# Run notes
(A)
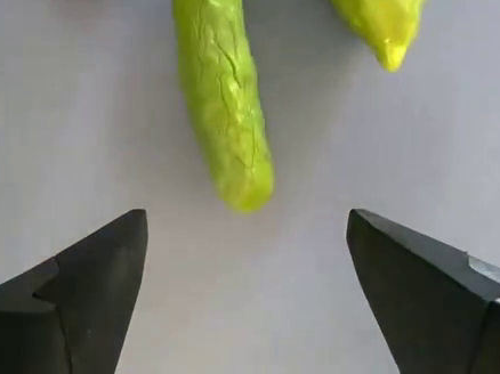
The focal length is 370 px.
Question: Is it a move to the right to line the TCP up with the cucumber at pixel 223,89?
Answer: no

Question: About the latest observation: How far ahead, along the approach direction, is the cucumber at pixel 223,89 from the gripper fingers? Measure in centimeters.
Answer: approximately 8.5 centimetres

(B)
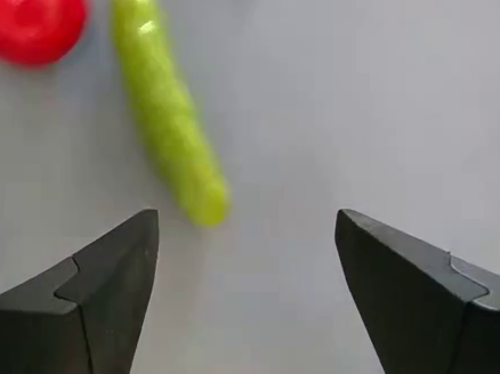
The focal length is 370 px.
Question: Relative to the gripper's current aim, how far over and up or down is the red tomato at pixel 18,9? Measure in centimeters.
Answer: left: 11.7 centimetres / up: 6.7 centimetres

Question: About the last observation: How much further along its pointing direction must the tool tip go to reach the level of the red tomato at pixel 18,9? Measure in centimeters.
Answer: approximately 11.1 centimetres

